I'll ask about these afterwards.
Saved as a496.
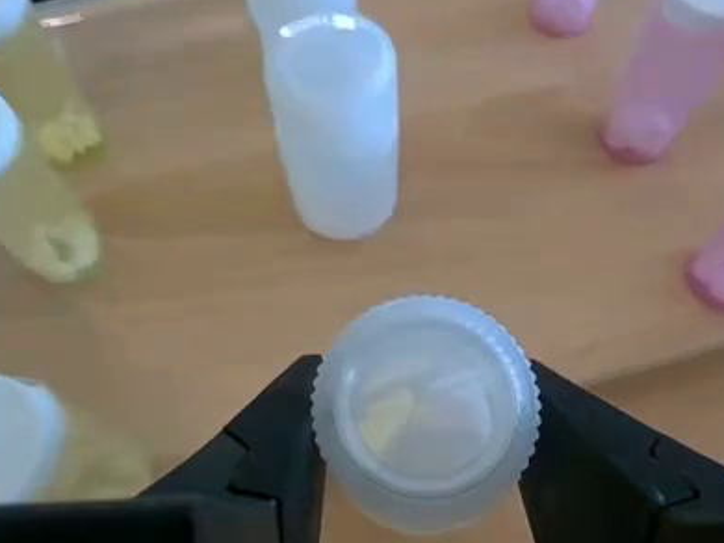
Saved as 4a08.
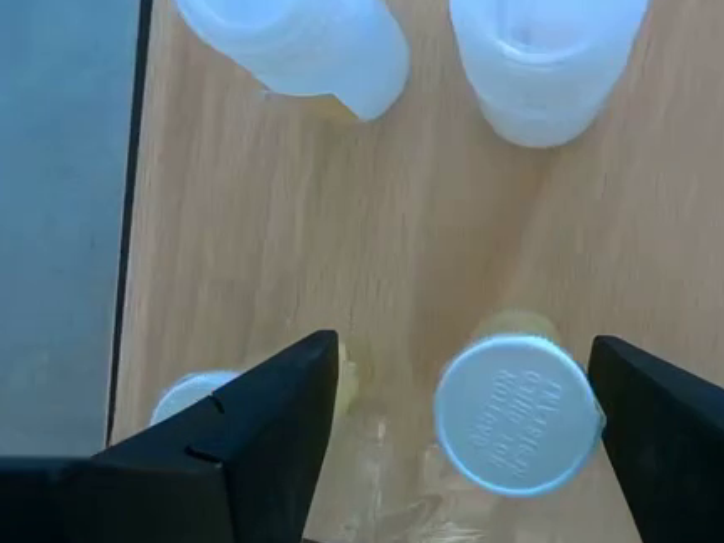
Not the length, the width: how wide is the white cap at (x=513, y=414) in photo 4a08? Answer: 27 millimeters
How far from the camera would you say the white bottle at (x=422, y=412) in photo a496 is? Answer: 87 millimeters
